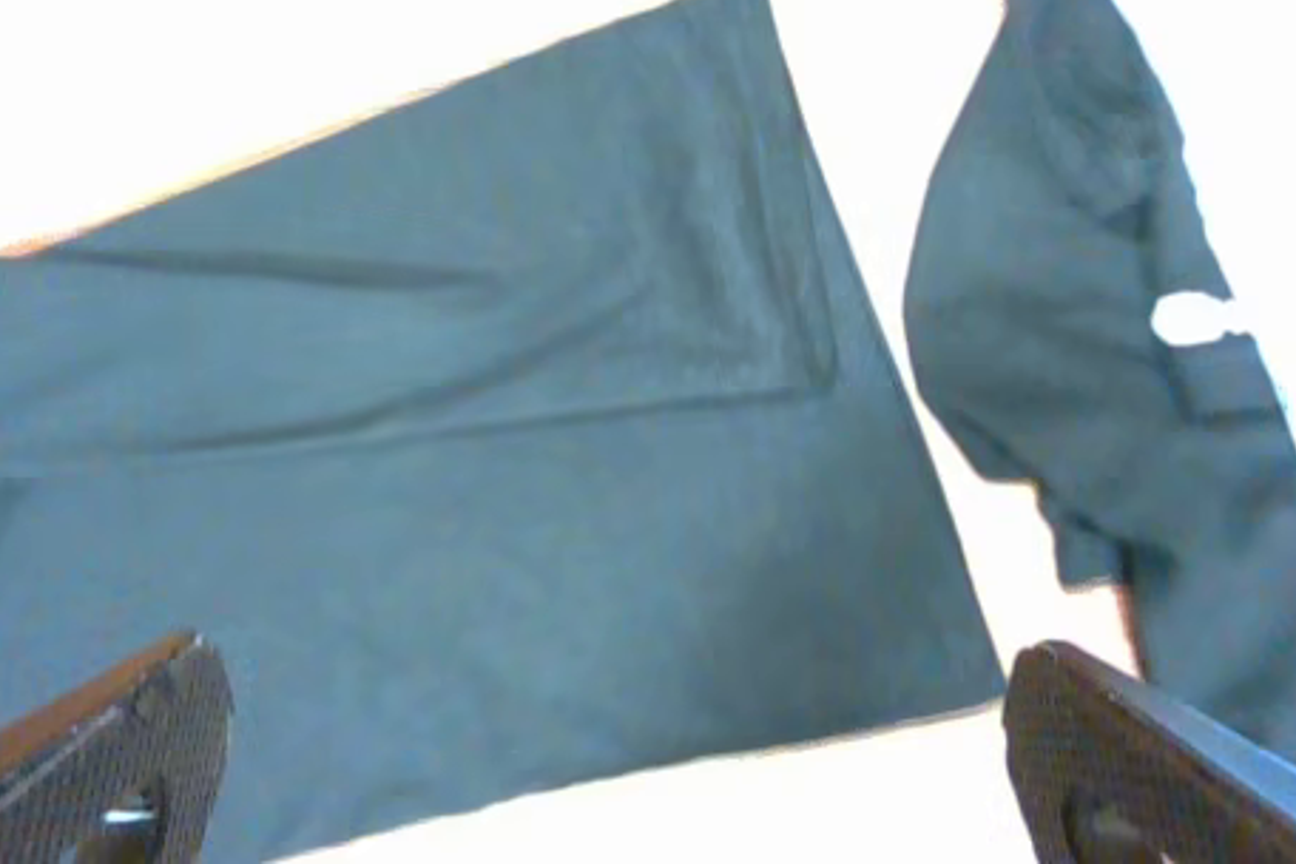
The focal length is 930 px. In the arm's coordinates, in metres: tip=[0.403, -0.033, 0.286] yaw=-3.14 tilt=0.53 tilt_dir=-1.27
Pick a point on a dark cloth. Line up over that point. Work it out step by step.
Dark cloth: at (1129, 422)
Spot straight below the gripper: (735, 485)
Error right in the picture ≈ 0.143 m
Error up in the picture ≈ 0.028 m
Picture right, in the arm's axes = (cos(yaw), sin(yaw)) = (cos(-3.14), sin(-3.14)) = (-1.000, -0.002)
Picture up, in the arm's axes = (-sin(yaw), cos(yaw)) = (0.002, -1.000)
Move = error right × picture right + error up × picture up = 0.143 × (-1.000, -0.002) + 0.028 × (0.002, -1.000) = (-0.143, -0.028) m
Target = tip + move = (0.403, -0.033) + (-0.143, -0.028) = (0.260, -0.061) m
Distance to move = √((-0.143)² + (-0.028)²) = 0.146 m
Already lined up (within 0.02 m)? 0.146 ≥ 0.02, so no
